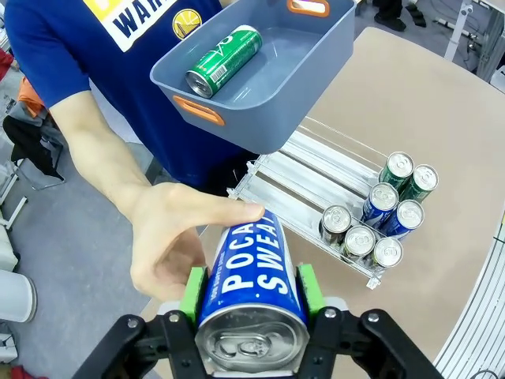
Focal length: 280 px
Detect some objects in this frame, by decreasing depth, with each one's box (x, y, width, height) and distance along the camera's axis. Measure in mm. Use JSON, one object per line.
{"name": "black shoe", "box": [374, 13, 32, 19], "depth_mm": 1974}
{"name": "orange cloth", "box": [17, 77, 28, 41], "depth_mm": 1494}
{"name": "metal can rack", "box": [228, 117, 159, 172], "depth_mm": 641}
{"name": "black and silver can", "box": [320, 205, 32, 39], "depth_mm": 473}
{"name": "green soda can", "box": [379, 152, 34, 40], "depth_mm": 464}
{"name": "black and silver can", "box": [342, 225, 34, 36], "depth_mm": 450}
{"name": "blue and silver can", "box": [361, 182, 37, 46], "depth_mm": 449}
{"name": "green soda can", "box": [400, 164, 39, 39], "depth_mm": 445}
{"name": "black and silver can", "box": [365, 238, 38, 33], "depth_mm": 431}
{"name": "blue and silver can", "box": [380, 200, 45, 40], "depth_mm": 428}
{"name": "green soda can", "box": [185, 25, 78, 74], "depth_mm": 380}

